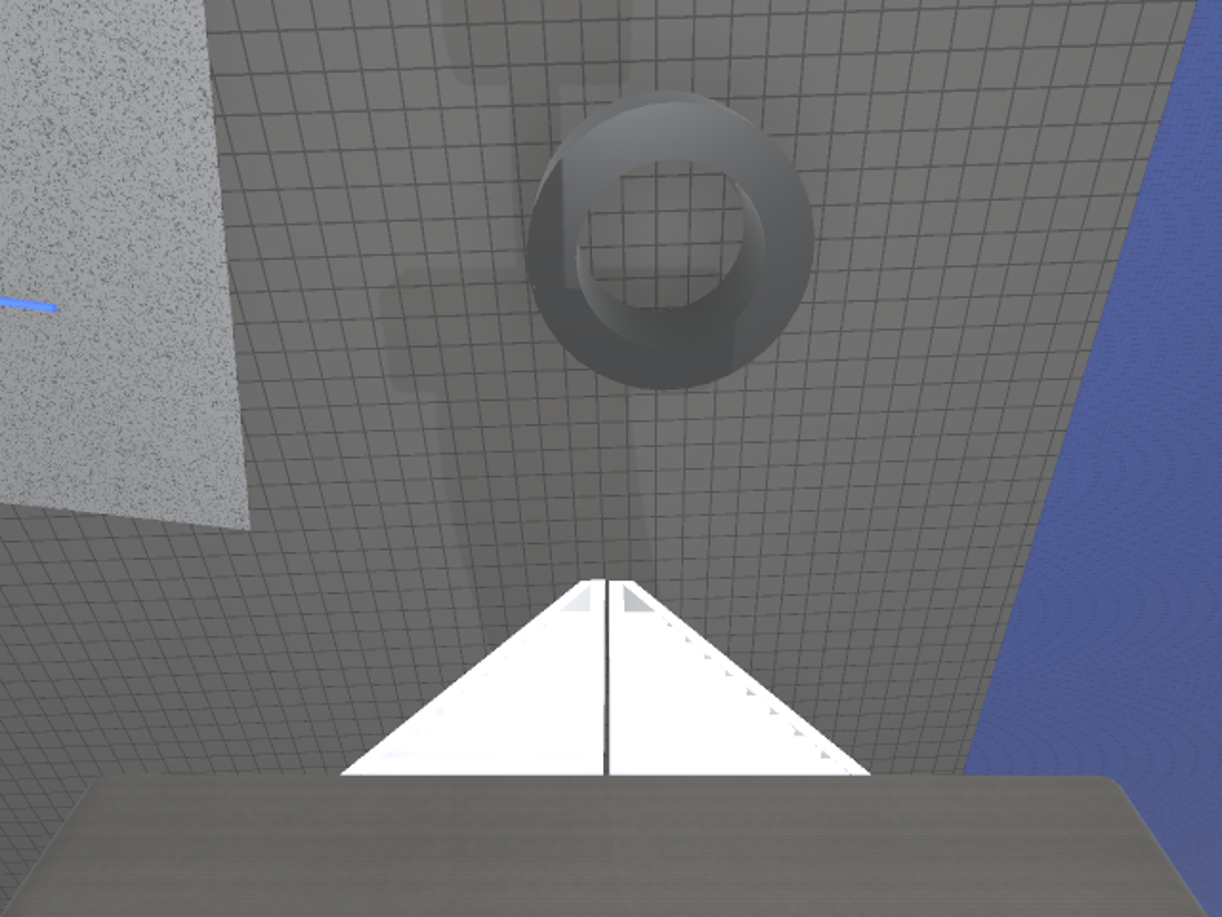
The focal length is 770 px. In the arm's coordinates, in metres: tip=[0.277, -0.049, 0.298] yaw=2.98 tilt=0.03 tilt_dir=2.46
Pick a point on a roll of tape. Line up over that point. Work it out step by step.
Roll of tape: at (716, 316)
Spot straight below the gripper: (595, 232)
Error right in the picture ≈ 0.052 m
Error up in the picture ≈ -0.029 m
Picture right, in the arm's axes = (cos(yaw), sin(yaw)) = (cos(2.98), sin(2.98)) = (-0.987, 0.161)
Picture up, in the arm's axes = (-sin(yaw), cos(yaw)) = (-0.161, -0.987)
Move = error right × picture right + error up × picture up = 0.052 × (-0.987, 0.161) + (-0.029) × (-0.161, -0.987) = (-0.047, 0.037) m
New position = tip + move = (0.277, -0.049) + (-0.047, 0.037) = (0.230, -0.012) m
Distance to move = √((-0.047)² + 0.037²) = 0.060 m
Lined up before moving (within 0.02 m)? 0.060 ≥ 0.02, so no
